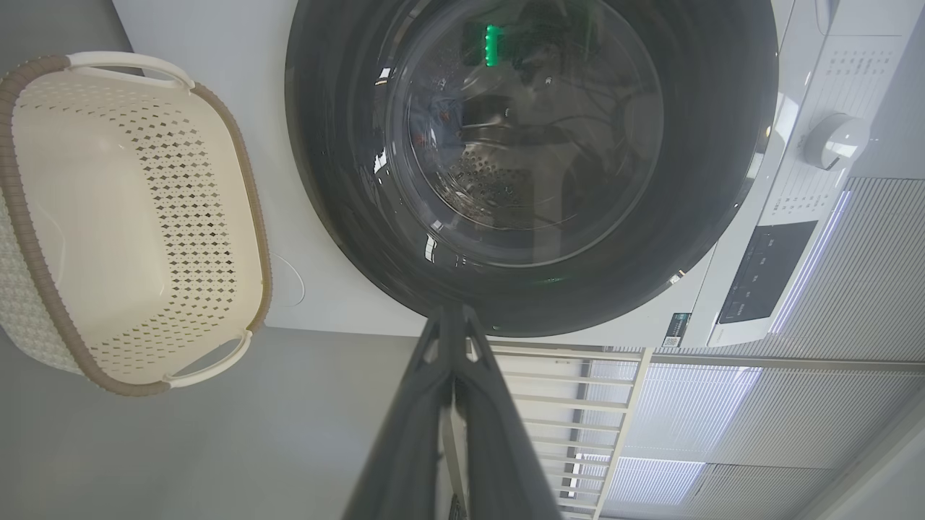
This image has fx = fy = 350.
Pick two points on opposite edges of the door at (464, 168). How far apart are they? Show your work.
Physical span ≈ 45.6 cm
Opposite edges: (298, 168), (747, 168)
Span in pixels = 747 - 298 = 449 px
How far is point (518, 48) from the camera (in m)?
0.368
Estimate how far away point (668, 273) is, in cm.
38.1
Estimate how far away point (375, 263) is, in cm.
44.5
